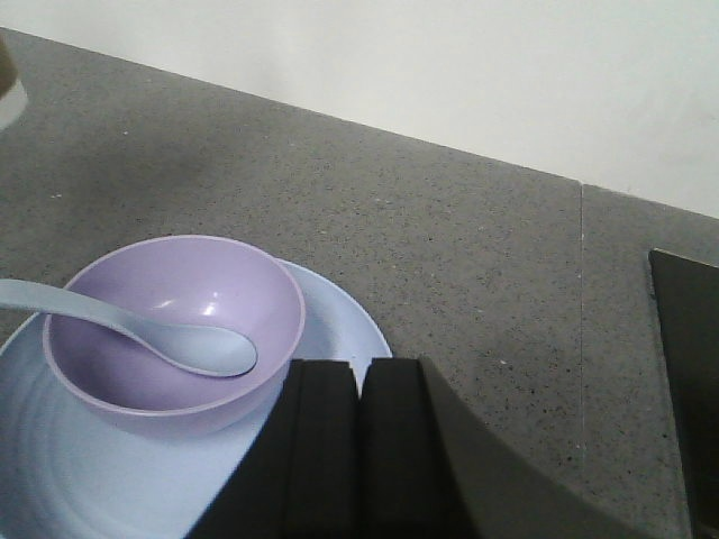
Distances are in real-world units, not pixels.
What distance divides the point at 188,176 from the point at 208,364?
235mm

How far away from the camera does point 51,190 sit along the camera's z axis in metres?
0.47

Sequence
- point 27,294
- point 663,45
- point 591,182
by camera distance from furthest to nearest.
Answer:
point 591,182, point 663,45, point 27,294

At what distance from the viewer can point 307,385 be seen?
9.8 centimetres

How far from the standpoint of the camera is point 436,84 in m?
0.59

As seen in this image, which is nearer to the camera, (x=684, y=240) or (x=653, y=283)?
(x=653, y=283)

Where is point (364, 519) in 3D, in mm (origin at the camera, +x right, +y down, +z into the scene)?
(1, 34, 71)

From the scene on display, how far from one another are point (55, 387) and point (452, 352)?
246 millimetres

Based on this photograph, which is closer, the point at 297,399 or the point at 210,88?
the point at 297,399

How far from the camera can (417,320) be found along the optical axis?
406mm

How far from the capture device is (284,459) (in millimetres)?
78

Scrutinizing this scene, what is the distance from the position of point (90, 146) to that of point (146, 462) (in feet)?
1.14

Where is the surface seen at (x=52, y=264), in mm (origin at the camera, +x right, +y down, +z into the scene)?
(-221, 9, 404)

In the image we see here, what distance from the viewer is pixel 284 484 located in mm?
73

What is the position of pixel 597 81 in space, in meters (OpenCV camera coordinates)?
(0.228, -0.164, 0.539)

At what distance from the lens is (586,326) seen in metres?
0.43

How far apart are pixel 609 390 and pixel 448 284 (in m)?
0.14

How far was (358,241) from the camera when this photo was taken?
1.543 feet

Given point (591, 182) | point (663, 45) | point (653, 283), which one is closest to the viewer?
point (653, 283)

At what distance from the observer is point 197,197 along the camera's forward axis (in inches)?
19.34

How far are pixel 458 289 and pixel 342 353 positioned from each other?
0.422 feet

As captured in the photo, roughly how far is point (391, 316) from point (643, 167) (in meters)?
0.34
